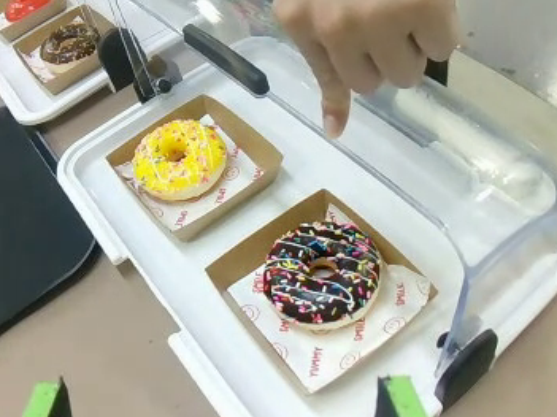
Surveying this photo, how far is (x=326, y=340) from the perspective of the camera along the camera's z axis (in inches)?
17.34

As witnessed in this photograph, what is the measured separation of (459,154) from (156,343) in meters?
0.29

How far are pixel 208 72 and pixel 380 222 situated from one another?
0.928ft

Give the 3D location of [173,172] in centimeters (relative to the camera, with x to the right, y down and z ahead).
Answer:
(-9.9, -3.5, 53.7)

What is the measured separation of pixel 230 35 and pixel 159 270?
0.22 meters

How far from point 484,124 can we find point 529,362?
0.19m

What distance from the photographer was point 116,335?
478 millimetres

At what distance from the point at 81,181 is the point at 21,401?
242 millimetres

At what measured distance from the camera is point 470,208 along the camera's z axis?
30.4cm

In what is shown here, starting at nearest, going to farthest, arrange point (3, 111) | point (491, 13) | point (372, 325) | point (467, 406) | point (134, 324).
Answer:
point (467, 406), point (372, 325), point (134, 324), point (3, 111), point (491, 13)

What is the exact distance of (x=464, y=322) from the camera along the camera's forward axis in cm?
33.8

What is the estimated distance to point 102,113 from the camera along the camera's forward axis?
0.67m

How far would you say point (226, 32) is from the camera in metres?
0.42

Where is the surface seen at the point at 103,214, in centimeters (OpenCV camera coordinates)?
(-17.4, 0.6, 55.4)

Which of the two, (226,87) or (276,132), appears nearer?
(276,132)

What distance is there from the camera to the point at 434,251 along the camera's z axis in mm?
475

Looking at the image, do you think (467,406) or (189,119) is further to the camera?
(189,119)

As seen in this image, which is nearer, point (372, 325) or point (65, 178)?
point (372, 325)

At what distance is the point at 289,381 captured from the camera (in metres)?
0.42

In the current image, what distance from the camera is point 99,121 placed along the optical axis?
660 mm

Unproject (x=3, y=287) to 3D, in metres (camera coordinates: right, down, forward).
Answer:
(-0.276, 0.081, 0.529)

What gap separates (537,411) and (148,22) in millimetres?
527

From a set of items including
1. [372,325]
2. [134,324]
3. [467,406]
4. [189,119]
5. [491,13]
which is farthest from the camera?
[491,13]
